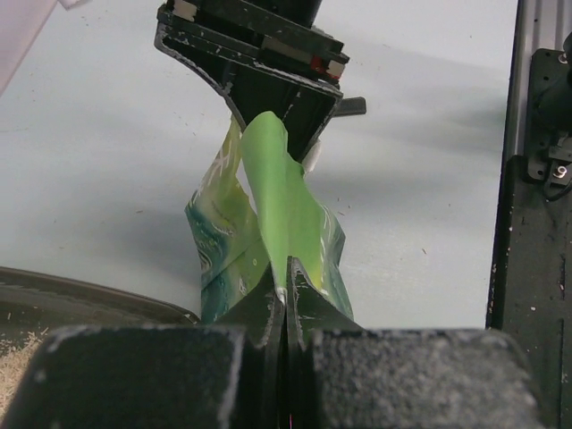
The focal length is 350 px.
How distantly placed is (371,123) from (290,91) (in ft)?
0.966

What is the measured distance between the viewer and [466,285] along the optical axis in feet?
1.309

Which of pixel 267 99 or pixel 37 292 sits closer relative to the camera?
pixel 267 99

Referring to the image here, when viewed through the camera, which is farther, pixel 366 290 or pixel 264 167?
pixel 366 290

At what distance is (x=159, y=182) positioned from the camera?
450mm

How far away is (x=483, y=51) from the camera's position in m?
0.497

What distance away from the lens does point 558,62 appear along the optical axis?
0.475 metres

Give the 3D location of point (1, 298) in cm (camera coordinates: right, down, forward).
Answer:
(-27.1, 7.7, 32.6)

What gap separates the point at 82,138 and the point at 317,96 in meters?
0.405

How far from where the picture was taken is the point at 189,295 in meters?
0.405

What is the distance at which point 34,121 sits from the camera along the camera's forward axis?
486 millimetres

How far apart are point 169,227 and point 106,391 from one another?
414 mm

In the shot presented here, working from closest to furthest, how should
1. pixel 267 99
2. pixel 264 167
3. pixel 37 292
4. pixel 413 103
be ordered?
pixel 264 167 → pixel 267 99 → pixel 37 292 → pixel 413 103

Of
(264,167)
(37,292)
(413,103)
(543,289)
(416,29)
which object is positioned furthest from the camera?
(416,29)

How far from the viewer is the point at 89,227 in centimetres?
43.4

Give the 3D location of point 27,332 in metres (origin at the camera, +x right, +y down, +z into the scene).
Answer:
(-0.294, 0.130, 0.388)

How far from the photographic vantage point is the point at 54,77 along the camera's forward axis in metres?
0.509

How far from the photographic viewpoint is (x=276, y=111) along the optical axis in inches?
8.12

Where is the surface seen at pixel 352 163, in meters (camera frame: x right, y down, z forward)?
(0.082, -0.070, 0.451)

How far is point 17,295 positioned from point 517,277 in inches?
20.56

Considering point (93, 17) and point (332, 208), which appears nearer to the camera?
point (332, 208)

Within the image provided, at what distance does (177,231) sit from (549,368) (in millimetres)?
439

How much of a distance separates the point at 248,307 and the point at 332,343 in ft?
0.198
